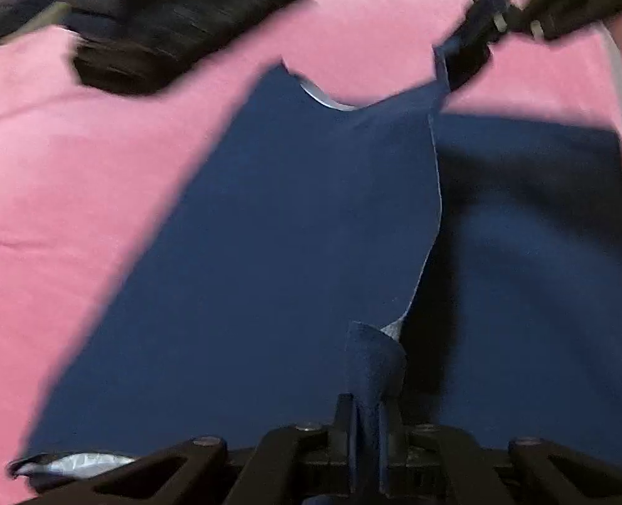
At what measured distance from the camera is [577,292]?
0.871 feet

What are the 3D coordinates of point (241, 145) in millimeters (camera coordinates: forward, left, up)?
(443, 69, 103)

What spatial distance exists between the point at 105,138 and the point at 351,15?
381mm

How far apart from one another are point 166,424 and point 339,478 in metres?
0.212

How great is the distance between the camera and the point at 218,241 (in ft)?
1.195

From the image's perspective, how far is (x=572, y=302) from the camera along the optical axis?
26.2cm

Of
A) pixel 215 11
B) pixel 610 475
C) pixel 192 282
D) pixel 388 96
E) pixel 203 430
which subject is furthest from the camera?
pixel 215 11

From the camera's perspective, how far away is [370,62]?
0.516 meters

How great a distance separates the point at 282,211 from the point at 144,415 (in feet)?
0.610

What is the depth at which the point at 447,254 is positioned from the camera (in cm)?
30.9

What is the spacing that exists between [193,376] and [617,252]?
11.94 inches

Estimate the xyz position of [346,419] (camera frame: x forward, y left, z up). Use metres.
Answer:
(0.116, -0.009, -0.043)

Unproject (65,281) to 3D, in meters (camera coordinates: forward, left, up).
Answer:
(0.378, 0.221, -0.021)

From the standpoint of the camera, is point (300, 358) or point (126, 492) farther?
point (300, 358)

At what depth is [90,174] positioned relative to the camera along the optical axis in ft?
1.581

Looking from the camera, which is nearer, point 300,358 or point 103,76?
point 300,358

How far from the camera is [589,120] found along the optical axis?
0.383 m

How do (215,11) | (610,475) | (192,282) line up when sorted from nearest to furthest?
(610,475) < (192,282) < (215,11)

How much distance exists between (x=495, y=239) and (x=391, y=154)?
0.118m

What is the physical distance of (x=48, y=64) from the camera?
835mm

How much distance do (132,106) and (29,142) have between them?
191 millimetres

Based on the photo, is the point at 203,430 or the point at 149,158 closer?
the point at 203,430

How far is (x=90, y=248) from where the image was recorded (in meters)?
0.398
